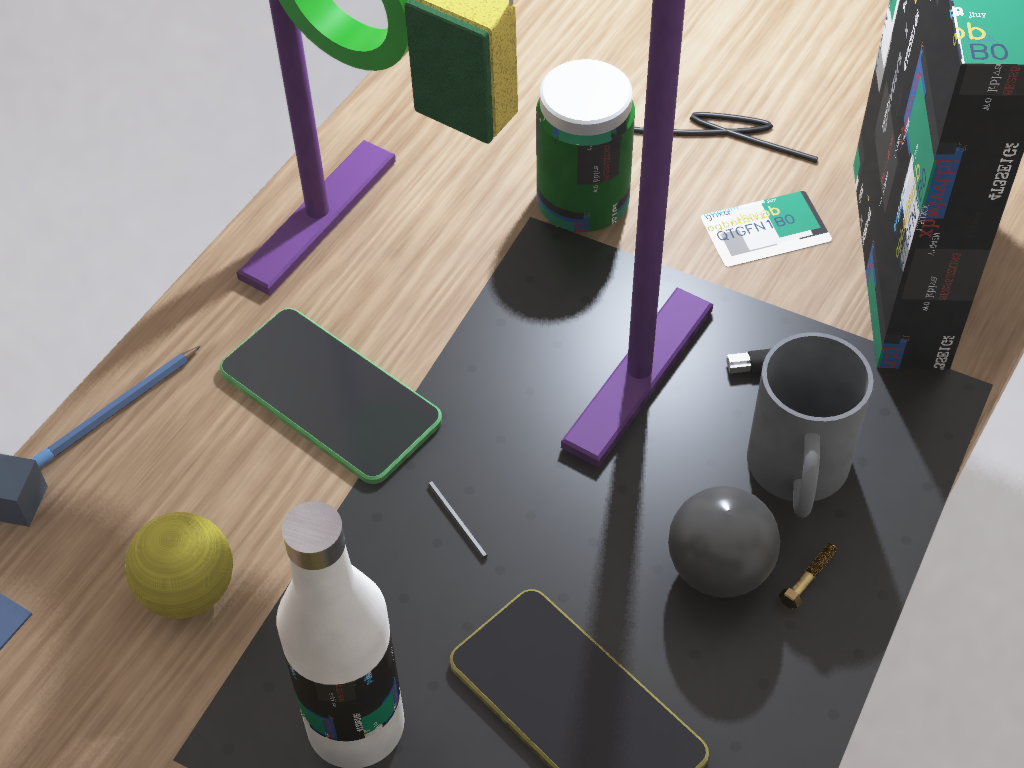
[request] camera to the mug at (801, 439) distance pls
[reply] 102.3 cm
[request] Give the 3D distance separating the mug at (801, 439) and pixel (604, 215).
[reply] 26.9 cm
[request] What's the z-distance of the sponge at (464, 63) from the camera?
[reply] 94.8 cm
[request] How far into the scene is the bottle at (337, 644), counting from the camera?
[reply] 85.5 cm
